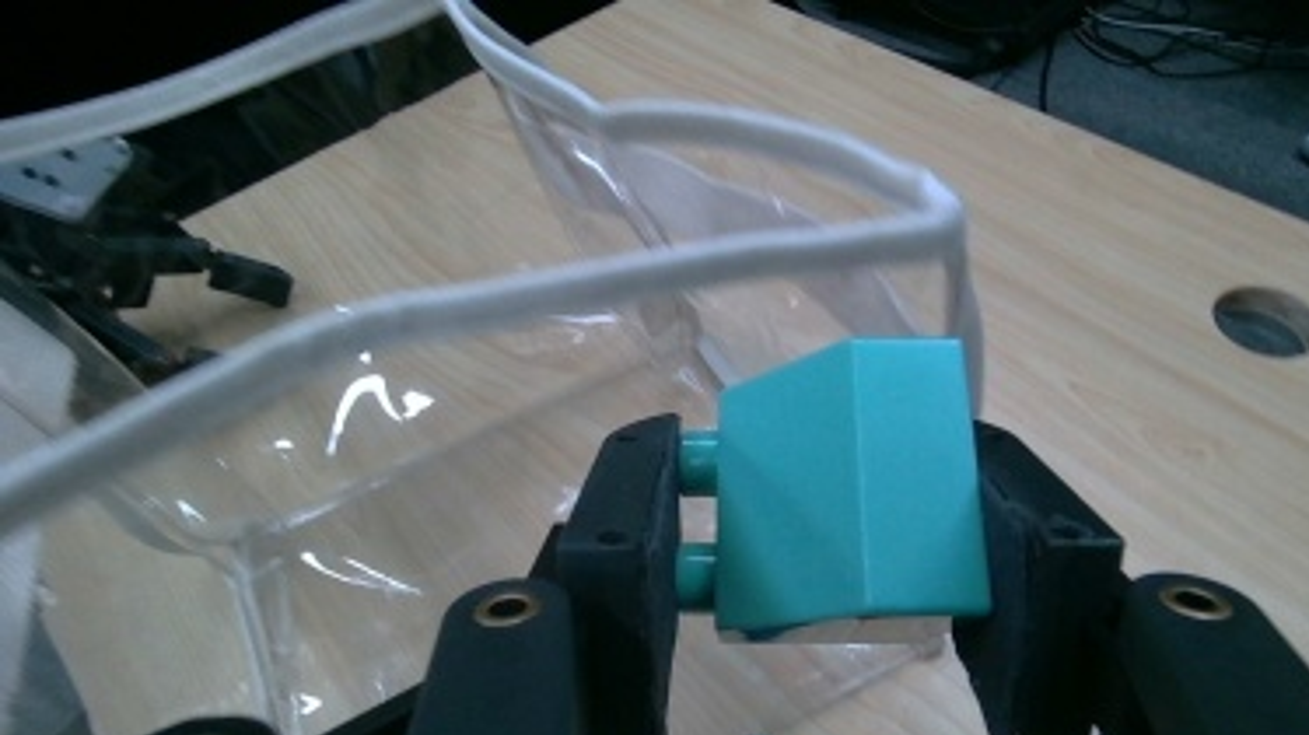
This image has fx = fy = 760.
the teal block how wide
=> 3.2 centimeters
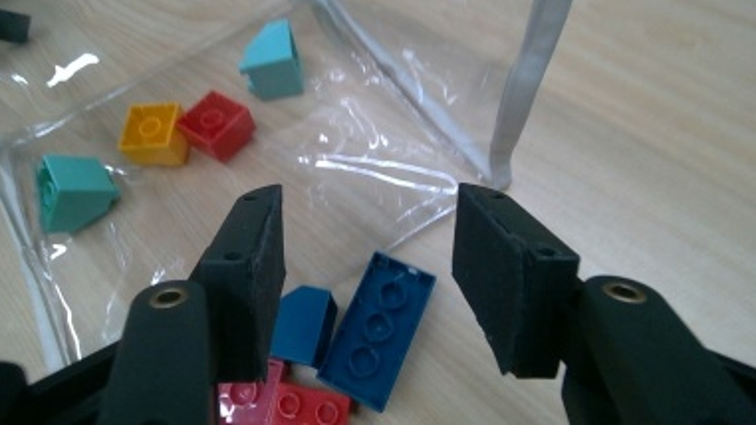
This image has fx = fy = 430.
the blue brick at (x=378, y=330) how wide
=> 3.1 centimeters
